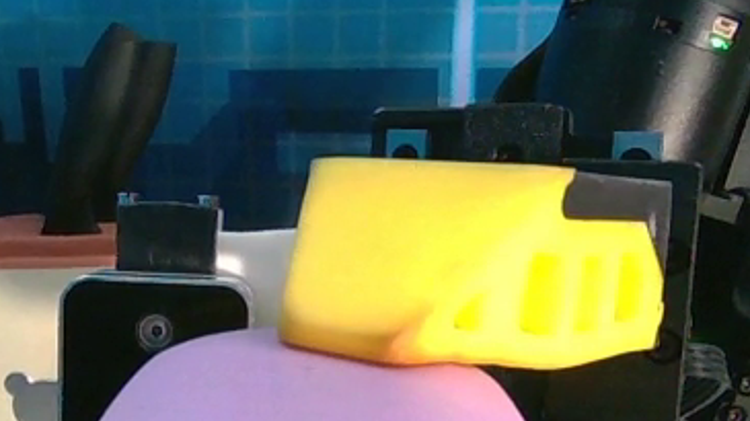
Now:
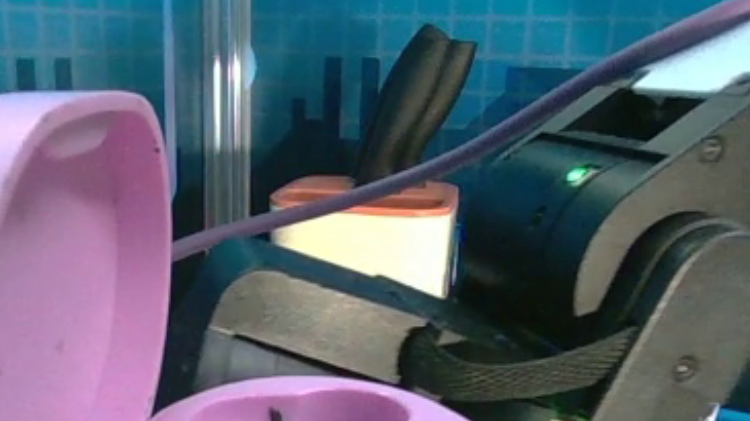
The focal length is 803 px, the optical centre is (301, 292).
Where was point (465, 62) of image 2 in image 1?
[164, 67]
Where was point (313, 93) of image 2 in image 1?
[10, 112]
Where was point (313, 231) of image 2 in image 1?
out of view
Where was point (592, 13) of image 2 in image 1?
[313, 6]
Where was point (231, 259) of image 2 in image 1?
moved
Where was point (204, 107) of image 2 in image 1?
out of view
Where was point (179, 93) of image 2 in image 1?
out of view
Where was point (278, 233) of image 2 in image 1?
out of view
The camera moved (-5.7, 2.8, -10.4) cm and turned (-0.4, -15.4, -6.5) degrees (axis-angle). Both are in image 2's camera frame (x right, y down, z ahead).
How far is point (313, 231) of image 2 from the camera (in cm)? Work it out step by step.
Match in image 1: out of view, so can't triangulate
Estimated depth ≈ 56.1 cm
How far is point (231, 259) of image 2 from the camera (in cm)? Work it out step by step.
Match in image 1: it moved, so can't triangulate
Estimated depth ≈ 18.5 cm
